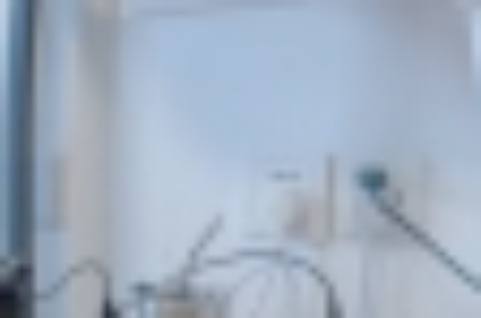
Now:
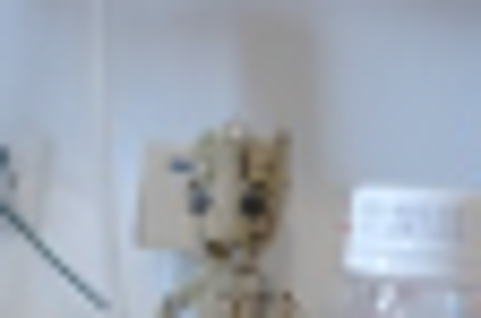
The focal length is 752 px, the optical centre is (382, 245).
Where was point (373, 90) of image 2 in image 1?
out of view
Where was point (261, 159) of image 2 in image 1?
out of view
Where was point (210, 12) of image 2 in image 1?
out of view
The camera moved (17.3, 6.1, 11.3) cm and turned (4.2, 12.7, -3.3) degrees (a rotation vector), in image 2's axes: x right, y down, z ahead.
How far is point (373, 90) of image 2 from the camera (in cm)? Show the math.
In image 1: out of view, so can't triangulate
Depth by eye ≈ 63.1 cm
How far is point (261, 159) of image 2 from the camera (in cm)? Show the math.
In image 1: out of view, so can't triangulate
Depth by eye ≈ 47.1 cm
